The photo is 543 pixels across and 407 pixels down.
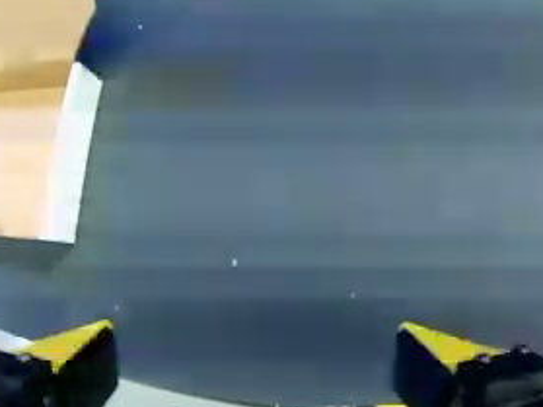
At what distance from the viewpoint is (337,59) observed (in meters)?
0.30

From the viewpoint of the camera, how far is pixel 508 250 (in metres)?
0.26

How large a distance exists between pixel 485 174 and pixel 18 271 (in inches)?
15.77

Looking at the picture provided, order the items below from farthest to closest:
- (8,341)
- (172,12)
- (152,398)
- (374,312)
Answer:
(8,341) > (152,398) > (172,12) > (374,312)

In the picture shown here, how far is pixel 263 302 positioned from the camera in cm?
28.6

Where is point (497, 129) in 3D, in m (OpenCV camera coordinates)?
(0.173, -0.053, 0.273)

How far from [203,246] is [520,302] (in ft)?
0.80

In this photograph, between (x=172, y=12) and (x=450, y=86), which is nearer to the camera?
(x=450, y=86)

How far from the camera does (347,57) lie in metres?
0.29

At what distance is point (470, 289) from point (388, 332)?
67 mm

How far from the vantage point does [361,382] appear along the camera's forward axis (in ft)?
0.89

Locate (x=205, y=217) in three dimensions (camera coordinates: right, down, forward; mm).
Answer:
(-49, 10, 298)

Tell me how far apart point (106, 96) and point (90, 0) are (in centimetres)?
9.1

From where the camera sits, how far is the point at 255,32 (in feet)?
1.01

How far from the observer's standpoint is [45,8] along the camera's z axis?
25.1cm

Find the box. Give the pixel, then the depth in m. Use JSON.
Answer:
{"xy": [10, 92], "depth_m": 0.338}

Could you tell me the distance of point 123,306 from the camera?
300mm

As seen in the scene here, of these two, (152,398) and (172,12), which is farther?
(152,398)
